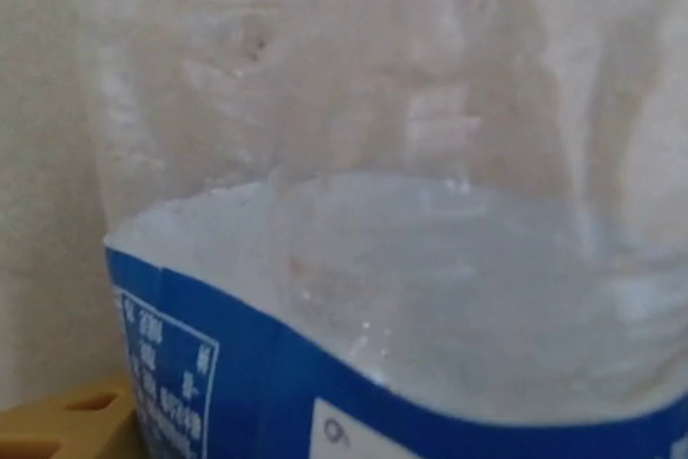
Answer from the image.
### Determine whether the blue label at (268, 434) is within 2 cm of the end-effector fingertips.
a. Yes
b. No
b. No

